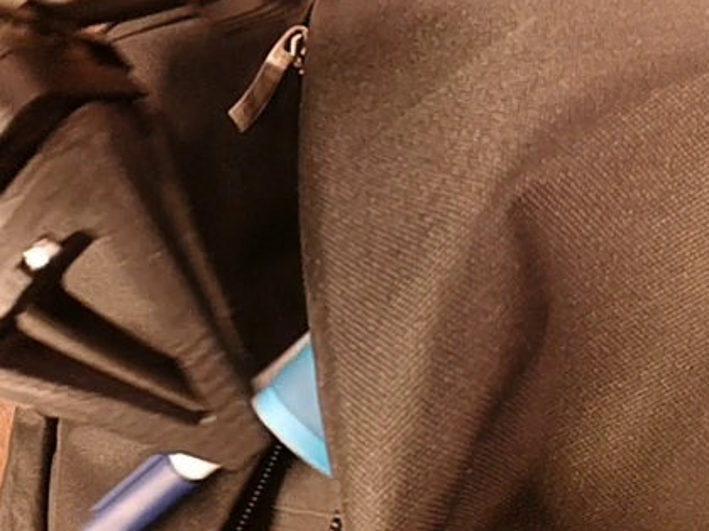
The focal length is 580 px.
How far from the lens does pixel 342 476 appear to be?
0.087 metres

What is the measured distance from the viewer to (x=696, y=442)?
3.70 inches

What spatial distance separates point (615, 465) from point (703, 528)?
0.025 meters

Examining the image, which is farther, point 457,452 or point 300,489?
point 300,489

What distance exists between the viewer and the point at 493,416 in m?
0.093

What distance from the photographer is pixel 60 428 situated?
0.508 ft

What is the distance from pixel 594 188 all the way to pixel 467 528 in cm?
6.9

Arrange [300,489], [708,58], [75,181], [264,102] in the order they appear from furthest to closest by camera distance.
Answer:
1. [264,102]
2. [300,489]
3. [708,58]
4. [75,181]

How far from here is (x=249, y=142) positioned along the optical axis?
6.22 inches

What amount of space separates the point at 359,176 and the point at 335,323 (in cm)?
2.9

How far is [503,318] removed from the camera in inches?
3.78

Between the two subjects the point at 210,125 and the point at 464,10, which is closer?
the point at 464,10

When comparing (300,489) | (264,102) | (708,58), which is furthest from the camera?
(264,102)

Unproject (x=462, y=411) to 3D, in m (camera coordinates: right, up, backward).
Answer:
(0.017, -0.023, -0.087)

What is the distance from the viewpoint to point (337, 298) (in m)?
0.098

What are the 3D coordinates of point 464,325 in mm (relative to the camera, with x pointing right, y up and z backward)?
(18, -10, -93)

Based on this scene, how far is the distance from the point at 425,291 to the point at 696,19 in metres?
0.094

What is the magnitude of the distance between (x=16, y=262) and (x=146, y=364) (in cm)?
4.1

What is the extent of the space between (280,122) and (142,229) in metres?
0.073

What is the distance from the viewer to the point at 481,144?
105mm

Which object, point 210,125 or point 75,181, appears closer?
point 75,181

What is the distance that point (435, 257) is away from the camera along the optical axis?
97 millimetres

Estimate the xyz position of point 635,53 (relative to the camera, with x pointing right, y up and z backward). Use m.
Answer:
(0.060, 0.047, -0.109)
